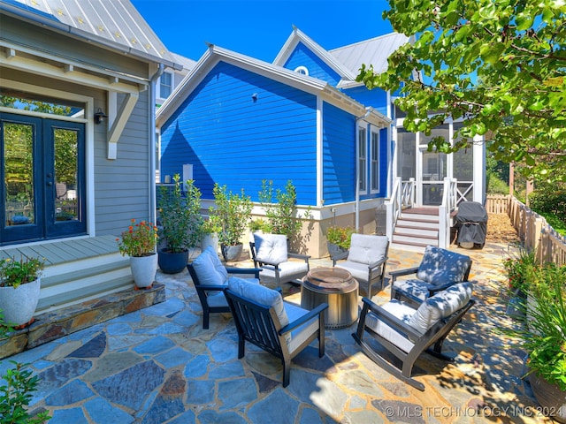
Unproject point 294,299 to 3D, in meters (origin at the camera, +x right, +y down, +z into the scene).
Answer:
(0.20, 1.48, 5.15)

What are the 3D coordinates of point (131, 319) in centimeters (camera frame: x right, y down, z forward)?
(-216, 153, 431)

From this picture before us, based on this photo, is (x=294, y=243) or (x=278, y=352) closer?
(x=278, y=352)

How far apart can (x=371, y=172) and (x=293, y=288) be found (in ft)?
21.6

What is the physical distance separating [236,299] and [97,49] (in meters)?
4.98

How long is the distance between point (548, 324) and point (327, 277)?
2435 millimetres

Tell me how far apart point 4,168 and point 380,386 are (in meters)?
5.97

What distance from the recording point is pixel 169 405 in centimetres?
268

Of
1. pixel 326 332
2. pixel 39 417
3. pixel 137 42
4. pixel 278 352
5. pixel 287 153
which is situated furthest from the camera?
pixel 287 153

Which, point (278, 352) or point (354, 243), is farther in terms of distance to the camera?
point (354, 243)

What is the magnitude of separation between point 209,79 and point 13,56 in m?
6.65

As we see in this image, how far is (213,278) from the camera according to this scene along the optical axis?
4133 millimetres

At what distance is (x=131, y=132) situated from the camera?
6004 millimetres

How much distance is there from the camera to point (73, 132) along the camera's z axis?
5.36m

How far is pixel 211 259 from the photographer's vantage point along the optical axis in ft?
14.9

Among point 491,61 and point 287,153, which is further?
point 287,153

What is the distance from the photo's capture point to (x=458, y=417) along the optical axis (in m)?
2.62

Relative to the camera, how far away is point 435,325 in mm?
2850

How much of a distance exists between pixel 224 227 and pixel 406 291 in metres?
4.98

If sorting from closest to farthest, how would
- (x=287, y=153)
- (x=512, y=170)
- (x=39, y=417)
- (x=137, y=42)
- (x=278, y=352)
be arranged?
(x=39, y=417) < (x=278, y=352) < (x=137, y=42) < (x=287, y=153) < (x=512, y=170)

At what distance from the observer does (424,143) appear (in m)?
11.1

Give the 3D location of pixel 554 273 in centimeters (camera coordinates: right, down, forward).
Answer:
(368, 83, 410)

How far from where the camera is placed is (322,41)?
16453 millimetres
